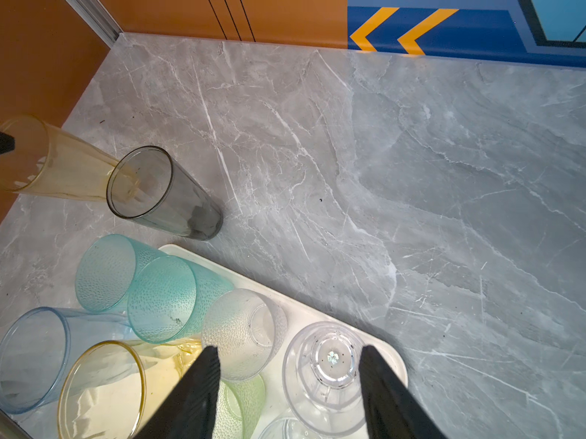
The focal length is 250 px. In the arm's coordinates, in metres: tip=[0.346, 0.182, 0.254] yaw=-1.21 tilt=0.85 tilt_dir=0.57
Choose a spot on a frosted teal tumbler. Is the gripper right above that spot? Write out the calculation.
Frosted teal tumbler: pixel (117, 257)
Where the gripper would land: (327, 332)
Gap right in the picture ~ -0.225 m
Gap up in the picture ~ 0.070 m
Picture right, in the arm's axes = (cos(yaw), sin(yaw)) = (cos(-1.21), sin(-1.21)) = (0.353, -0.936)
Picture up, in the arm's axes = (-sin(yaw), cos(yaw)) = (0.936, 0.353)
Move = gap right * picture right + gap up * picture up = -0.225 * (0.353, -0.936) + 0.070 * (0.936, 0.353) = (-0.014, 0.235) m
Goal = tip + move = (0.346, 0.182) + (-0.014, 0.235) = (0.332, 0.417) m
Length of the move = sqrt((-0.014)**2 + 0.235**2) = 0.235 m
Lined up (within 0.02 m)? 0.235 >= 0.02, so no
